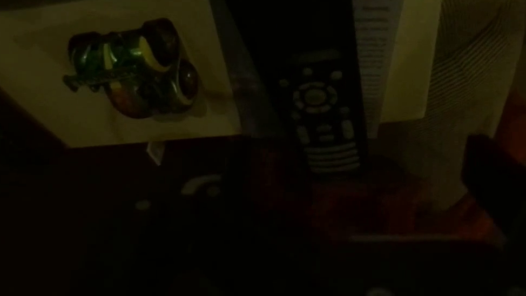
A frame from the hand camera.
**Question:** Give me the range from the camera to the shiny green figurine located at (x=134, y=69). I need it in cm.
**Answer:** Approximately 23.7 cm.

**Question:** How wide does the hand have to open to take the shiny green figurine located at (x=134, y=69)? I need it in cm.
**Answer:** 7.9 cm, roughly.

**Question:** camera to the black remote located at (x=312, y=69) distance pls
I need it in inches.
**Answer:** 8.4 in from the camera.

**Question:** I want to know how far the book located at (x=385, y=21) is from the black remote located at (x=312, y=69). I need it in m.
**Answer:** About 0.050 m.

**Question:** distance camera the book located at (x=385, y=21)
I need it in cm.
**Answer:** I'd estimate 22.0 cm.

